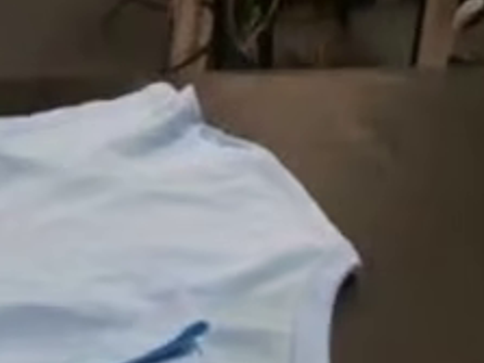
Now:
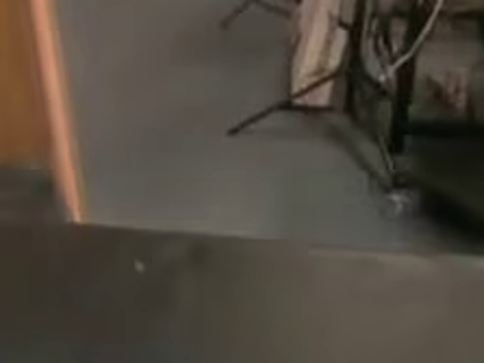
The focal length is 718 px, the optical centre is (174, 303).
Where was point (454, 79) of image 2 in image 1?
[314, 52]
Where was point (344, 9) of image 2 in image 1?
out of view
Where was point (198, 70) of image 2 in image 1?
[83, 63]
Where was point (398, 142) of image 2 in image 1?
hidden
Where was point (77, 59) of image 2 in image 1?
out of view
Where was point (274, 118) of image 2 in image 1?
hidden
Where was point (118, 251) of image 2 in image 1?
out of view
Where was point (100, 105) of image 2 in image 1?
out of view
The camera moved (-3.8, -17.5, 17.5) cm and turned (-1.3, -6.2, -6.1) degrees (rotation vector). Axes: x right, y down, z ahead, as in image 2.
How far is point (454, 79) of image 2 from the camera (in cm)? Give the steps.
Same point in image 1: (314, 52)
Lens distortion: small
Corrected for the turn = (314, 52) rotated by (1.3, 6.2, 6.1) degrees = (426, 47)
Parallax in y = 47 − 79 = -32 px
Pixels from centre = 47 − 303 = -256 px
Depth = (focal length × move down − pixels from centre × move ahead) ÷ parallax = (718 × (-17.5) − (-256) × 17.5) ÷ (-32) = (-12565 − (-4480)) ÷ (-32) = -8085 ÷ (-32) = 252.7 cm
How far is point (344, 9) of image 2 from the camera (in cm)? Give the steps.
Same point in image 1: out of view, so can't triangulate
Estimated depth ≈ 219.9 cm
